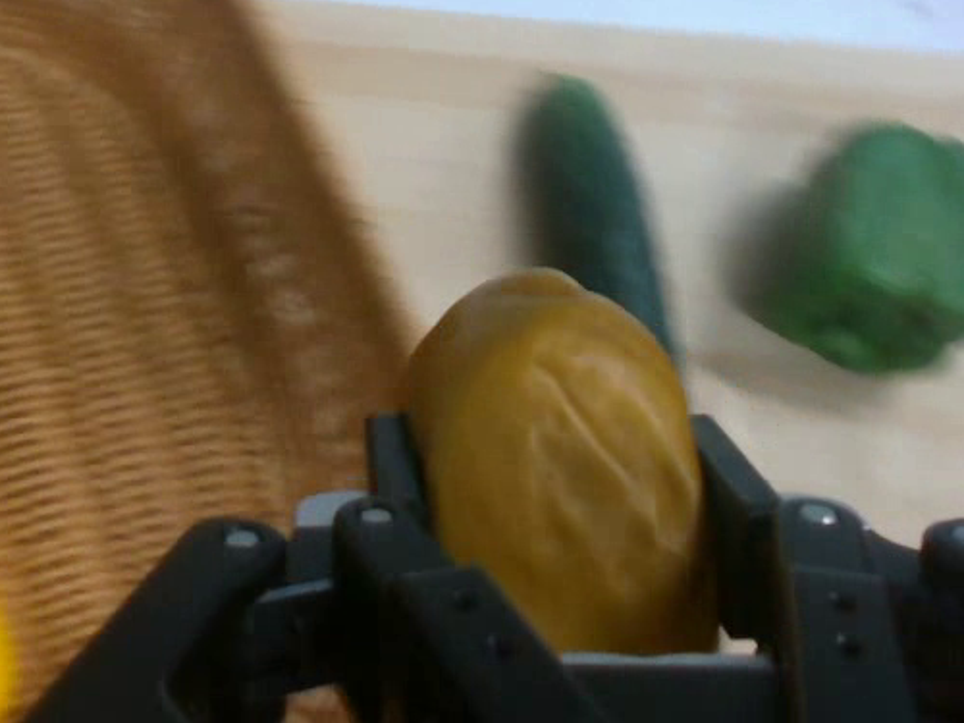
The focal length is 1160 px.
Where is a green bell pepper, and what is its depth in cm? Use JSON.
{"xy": [870, 247], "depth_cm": 38.2}
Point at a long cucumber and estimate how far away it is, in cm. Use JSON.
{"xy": [587, 209], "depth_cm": 41.7}
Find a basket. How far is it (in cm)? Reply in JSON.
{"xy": [20, 224], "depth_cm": 41.4}
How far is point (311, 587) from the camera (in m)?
0.13
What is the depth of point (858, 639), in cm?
10.4
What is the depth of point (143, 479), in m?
0.39
